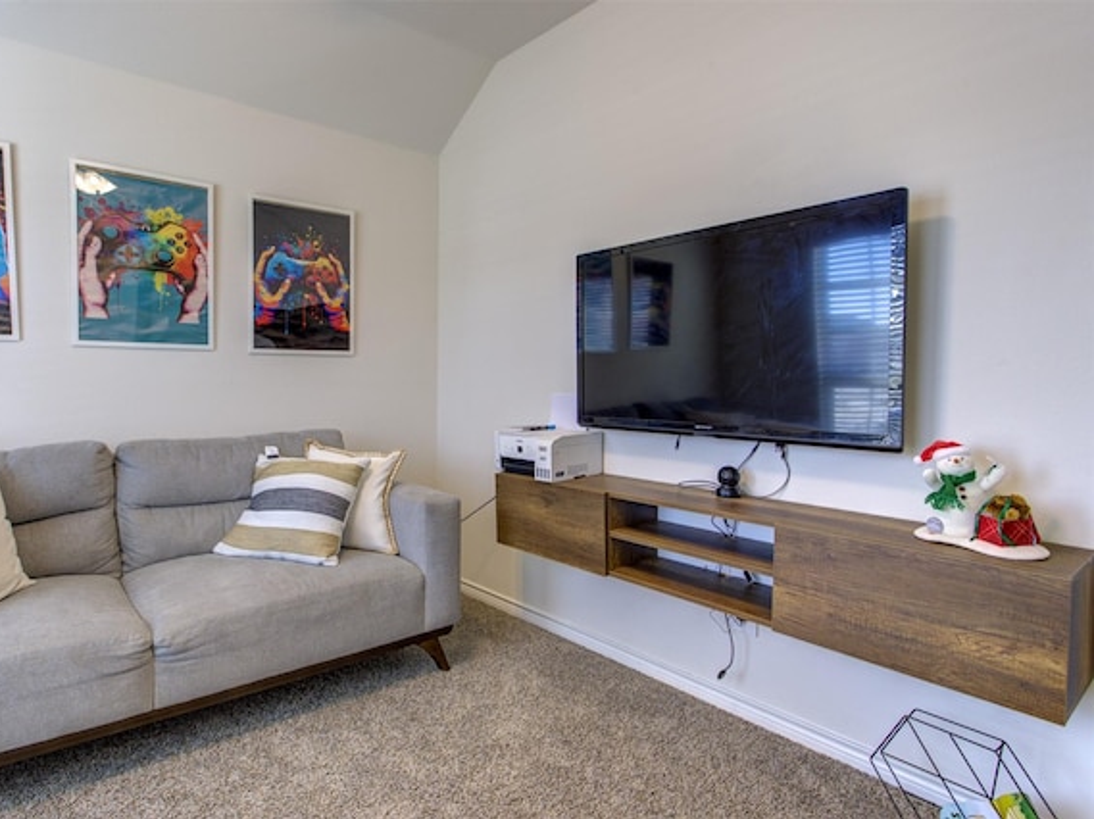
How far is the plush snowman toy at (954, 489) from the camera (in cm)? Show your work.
Edge pixels: (957, 441), (957, 539)
True size ~ 23.0 cm
Size in pixels = 539 - 441 = 98 px
Focal length ~ 610 px
Depth = focal length * true size / size in pixels = 610 * 23.0 / 98 = 143.2 cm
